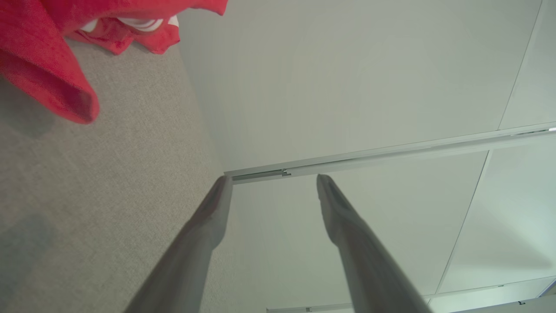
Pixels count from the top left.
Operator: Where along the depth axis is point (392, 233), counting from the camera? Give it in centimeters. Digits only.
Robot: 97.7
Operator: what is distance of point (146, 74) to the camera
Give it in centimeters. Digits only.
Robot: 22.6
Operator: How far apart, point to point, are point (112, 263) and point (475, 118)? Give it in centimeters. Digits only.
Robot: 98.9
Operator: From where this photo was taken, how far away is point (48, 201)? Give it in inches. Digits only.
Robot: 4.6
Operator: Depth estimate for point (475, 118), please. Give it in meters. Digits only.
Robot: 0.700
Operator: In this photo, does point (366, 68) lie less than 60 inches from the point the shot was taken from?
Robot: yes
